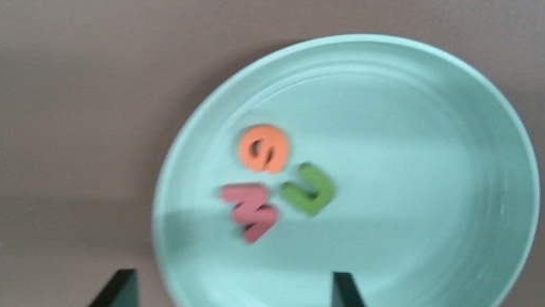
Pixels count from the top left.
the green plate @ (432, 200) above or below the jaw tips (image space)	above
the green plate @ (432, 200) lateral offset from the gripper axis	right by 0.107 metres
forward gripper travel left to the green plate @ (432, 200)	0.071 metres
